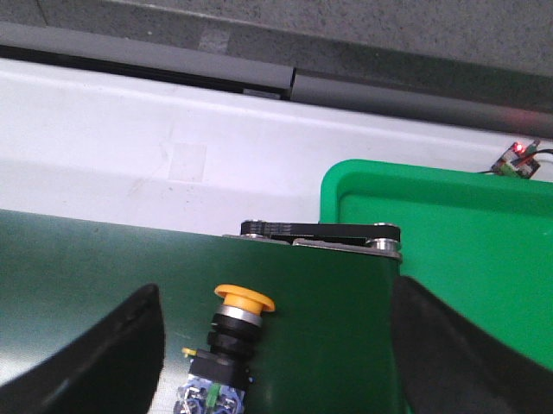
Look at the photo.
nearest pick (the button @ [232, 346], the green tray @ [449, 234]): The button
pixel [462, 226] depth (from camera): 39.0 cm
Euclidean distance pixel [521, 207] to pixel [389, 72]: 17.4 cm
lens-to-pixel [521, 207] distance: 39.4 cm
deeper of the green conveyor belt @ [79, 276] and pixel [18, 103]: Pixel [18, 103]
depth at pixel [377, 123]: 43.3 cm
